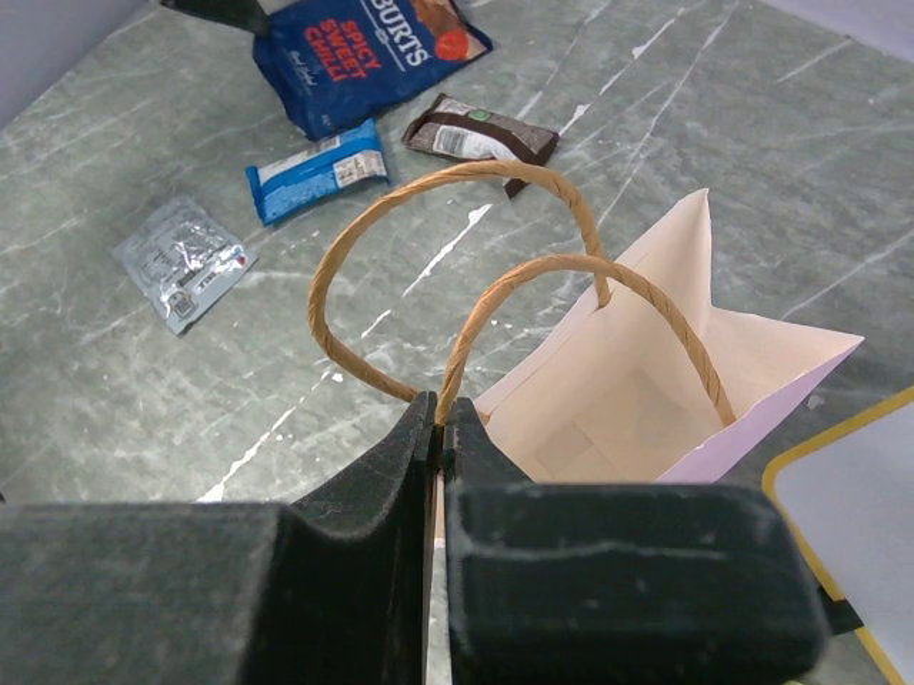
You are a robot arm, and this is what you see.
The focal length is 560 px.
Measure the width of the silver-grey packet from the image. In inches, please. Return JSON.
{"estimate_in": 3.5}
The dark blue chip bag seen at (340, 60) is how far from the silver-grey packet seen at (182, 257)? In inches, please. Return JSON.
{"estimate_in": 8.6}
